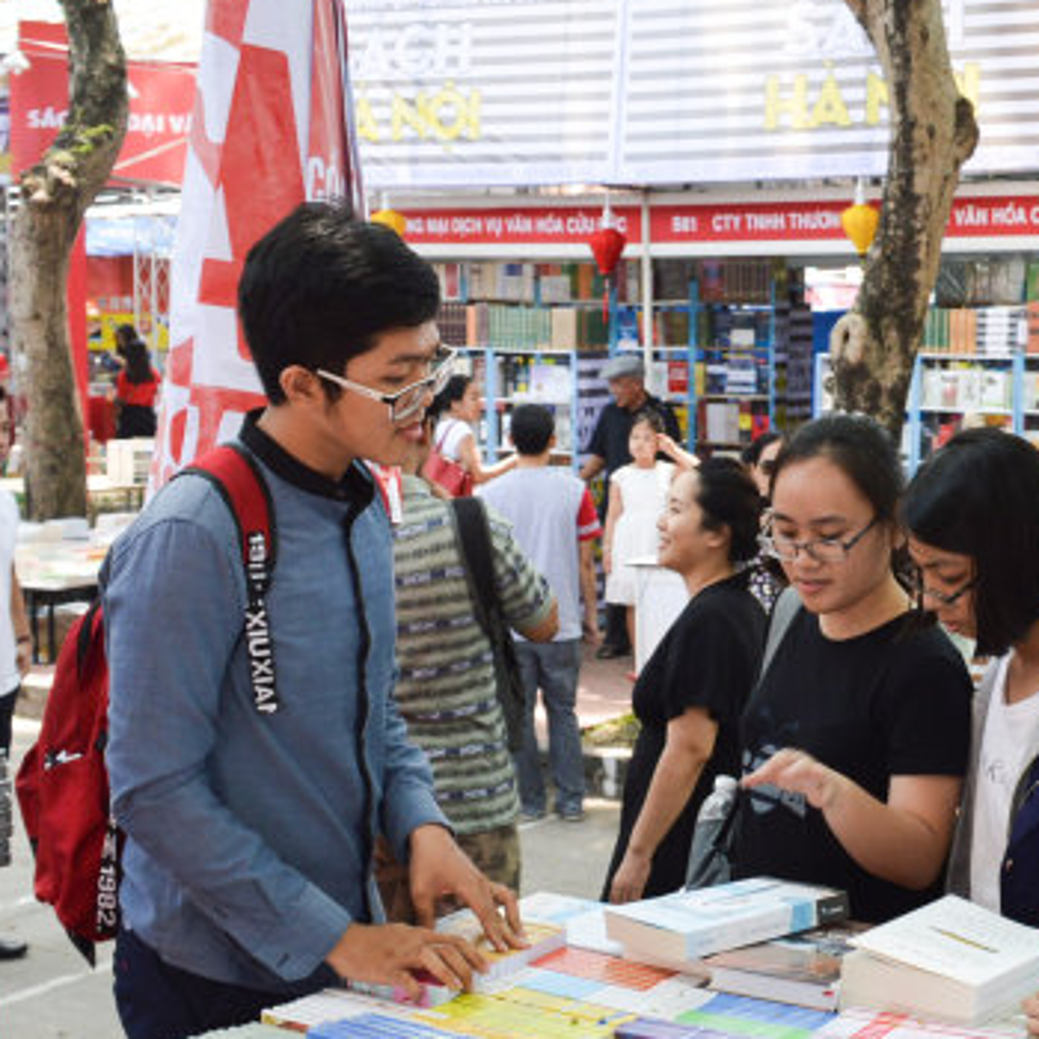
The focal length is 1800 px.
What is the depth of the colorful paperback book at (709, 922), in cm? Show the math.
Edges: (612, 945), (842, 897)
True size ≈ 35.0 cm
Apparent size = √((842 − 612)² + (945 − 897)²) = 235 px
Distance from the camera = focal length × true size ÷ apparent size = 1800 × 35.0 ÷ 235 = 268.1 cm
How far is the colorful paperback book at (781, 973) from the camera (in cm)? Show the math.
Edges: (702, 965), (854, 937)
True size ≈ 22.4 cm
Apparent size = √((854 − 702)² + (965 − 937)²) = 155 px
Distance from the camera = focal length × true size ÷ apparent size = 1800 × 22.4 ÷ 155 = 260.1 cm
